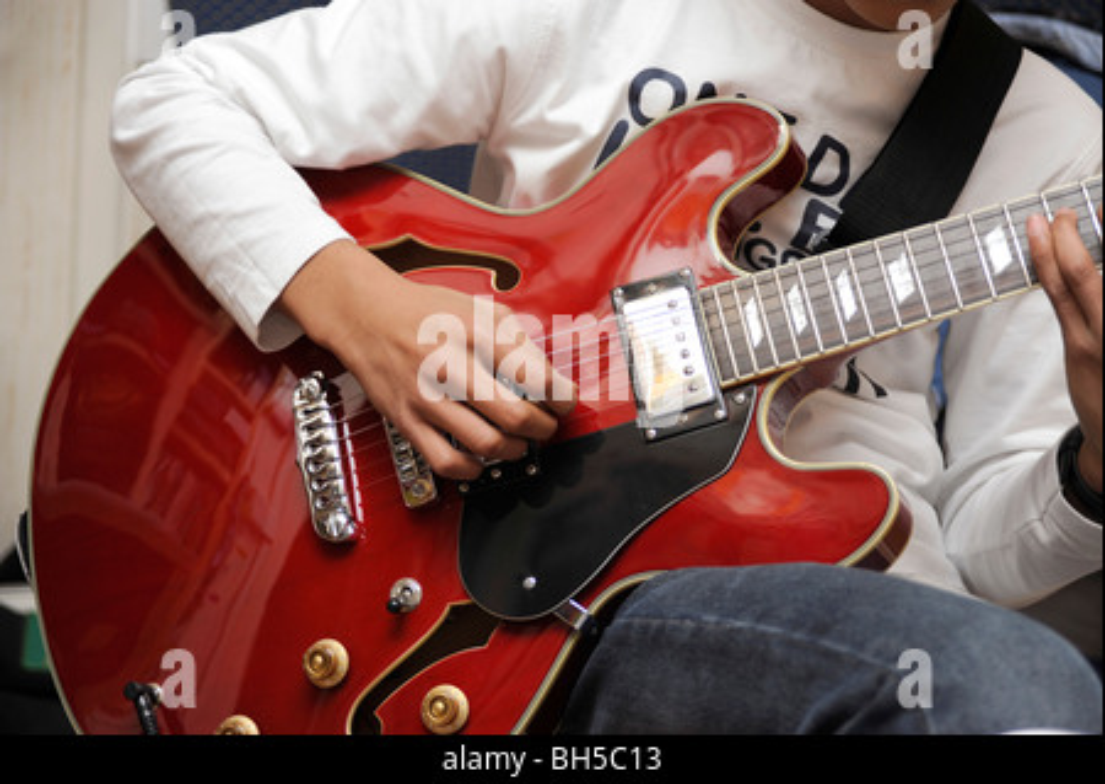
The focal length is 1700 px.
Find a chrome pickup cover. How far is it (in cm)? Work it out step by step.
Position in the image: (669, 355)
Edges: (651, 278), (683, 431)
Apparent span = sqrt((683 - 651)^2 + (431 - 278)^2) = 156 px
Actual span: about 7.8 cm
Distance from the camera = focal length * actual span / apparent span = 1700 * 7.8 / 156 = 85.0 cm
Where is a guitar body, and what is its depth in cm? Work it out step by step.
Position in the image: (239, 514)
Edges: (40, 595), (799, 374)
Apparent span = sqrt((799 - 40)^2 + (595 - 374)^2) = 791 px
Actual span: about 40.7 cm
Distance from the camera = focal length * actual span / apparent span = 1700 * 40.7 / 791 = 87.5 cm
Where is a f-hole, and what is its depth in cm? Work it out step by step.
Position in the image: (448, 259)
Edges: (369, 249), (519, 274)
Apparent span = sqrt((519 - 369)^2 + (274 - 249)^2) = 152 px
Actual span: about 8.1 cm
Distance from the camera = focal length * actual span / apparent span = 1700 * 8.1 / 152 = 90.6 cm
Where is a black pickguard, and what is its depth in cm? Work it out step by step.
Position in the image: (583, 509)
Edges: (465, 583), (752, 401)
Apparent span = sqrt((752 - 465)^2 + (583 - 401)^2) = 340 px
Actual span: about 16.7 cm
Distance from the camera = focal length * actual span / apparent span = 1700 * 16.7 / 340 = 83.5 cm
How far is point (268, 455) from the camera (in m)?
0.89
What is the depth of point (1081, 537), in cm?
87.5
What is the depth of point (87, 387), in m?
0.91
